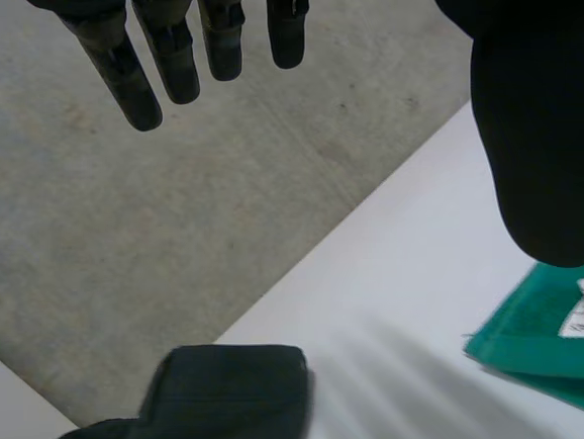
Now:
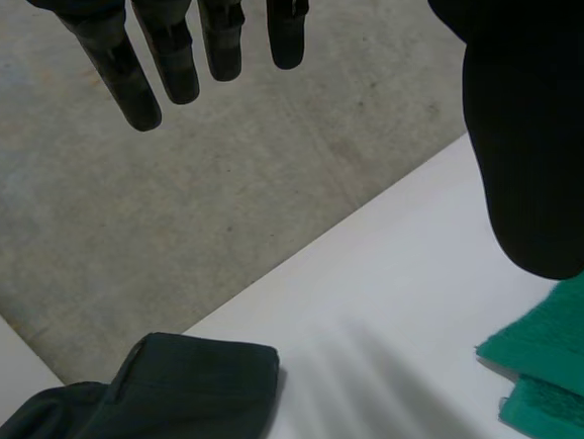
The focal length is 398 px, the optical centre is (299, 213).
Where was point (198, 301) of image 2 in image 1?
[209, 324]
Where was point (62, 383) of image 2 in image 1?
[80, 427]
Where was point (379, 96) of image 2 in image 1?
[359, 96]
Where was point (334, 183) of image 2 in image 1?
[328, 186]
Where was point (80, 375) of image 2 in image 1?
[97, 417]
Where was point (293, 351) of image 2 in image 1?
[316, 352]
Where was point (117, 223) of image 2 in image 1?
[117, 255]
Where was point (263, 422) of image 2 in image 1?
[301, 424]
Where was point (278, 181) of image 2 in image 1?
[272, 192]
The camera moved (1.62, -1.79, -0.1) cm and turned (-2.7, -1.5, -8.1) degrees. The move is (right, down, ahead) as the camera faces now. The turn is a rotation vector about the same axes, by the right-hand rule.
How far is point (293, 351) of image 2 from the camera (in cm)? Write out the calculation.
In image 1: (316, 352)
Lens distortion: small
Without the rotation = (316, 352) rotated by (2.7, 1.5, 8.1) degrees = (308, 333)
Disparity in y = 333 − 351 = -18 px
Pixels from centre = 333 − 213 = 120 px
Depth = (focal length × move down − pixels from centre × move ahead) ÷ disparity = (398 × (-1.79) − 120 × (-0.1)) ÷ (-18) = (-712.42 − (-12)) ÷ (-18) = -700.42 ÷ (-18) = 38.9 cm
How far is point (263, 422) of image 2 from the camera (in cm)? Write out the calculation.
In image 1: (301, 424)
Lens distortion: small
Without the rotation = (301, 424) rotated by (2.7, 1.5, 8.1) degrees = (283, 399)
Disparity in y = 399 − 422 = -23 px
Pixels from centre = 399 − 213 = 186 px
Depth = (focal length × move down − pixels from centre × move ahead) ÷ disparity = (398 × (-1.79) − 186 × (-0.1)) ÷ (-23) = (-712.42 − (-18.6)) ÷ (-23) = -693.82 ÷ (-23) = 30.2 cm
